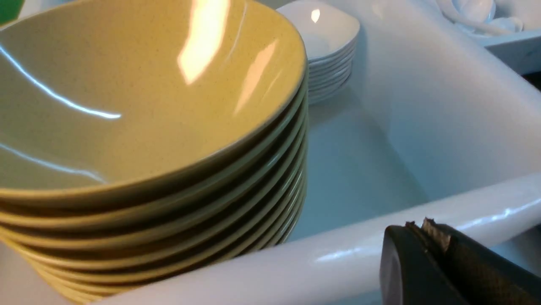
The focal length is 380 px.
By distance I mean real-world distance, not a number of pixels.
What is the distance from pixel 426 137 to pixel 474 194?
16.3cm

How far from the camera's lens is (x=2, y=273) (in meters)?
0.323

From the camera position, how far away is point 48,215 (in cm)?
15.6

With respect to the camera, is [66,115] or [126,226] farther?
[66,115]

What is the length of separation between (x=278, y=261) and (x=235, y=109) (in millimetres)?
153

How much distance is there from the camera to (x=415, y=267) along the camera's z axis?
3.60 inches

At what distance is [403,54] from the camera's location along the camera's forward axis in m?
0.364

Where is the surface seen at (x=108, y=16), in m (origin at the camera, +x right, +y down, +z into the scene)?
(-0.133, -0.115, 0.313)

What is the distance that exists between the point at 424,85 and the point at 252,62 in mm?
160

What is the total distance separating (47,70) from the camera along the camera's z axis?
0.296 m

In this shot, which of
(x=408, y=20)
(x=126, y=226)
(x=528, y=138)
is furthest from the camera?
(x=408, y=20)

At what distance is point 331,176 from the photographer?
1.296ft

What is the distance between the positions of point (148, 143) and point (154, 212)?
0.169m

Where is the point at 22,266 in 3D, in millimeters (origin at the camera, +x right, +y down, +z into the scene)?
(-213, 93, 326)

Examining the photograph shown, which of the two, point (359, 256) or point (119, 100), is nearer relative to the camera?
point (359, 256)

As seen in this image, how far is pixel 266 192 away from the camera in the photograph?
8.23 inches

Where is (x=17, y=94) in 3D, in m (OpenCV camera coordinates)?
(-0.185, -0.045, 0.278)

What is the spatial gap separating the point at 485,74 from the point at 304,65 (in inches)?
5.55

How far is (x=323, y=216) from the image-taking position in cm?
36.4

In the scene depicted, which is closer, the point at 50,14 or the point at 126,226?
the point at 126,226

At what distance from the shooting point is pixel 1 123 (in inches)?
10.41

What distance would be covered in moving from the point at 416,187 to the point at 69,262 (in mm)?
307

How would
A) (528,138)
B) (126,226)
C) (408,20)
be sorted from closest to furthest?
(126,226) → (528,138) → (408,20)
